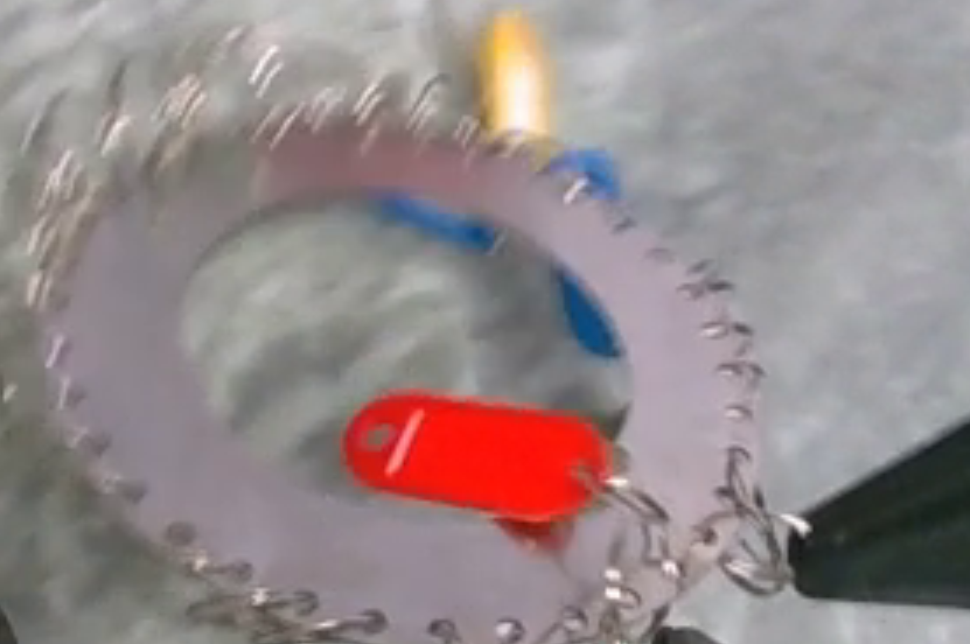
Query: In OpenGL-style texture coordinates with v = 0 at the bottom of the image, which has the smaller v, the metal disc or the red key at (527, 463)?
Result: the metal disc
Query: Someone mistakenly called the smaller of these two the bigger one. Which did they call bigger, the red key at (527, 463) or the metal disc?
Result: the red key
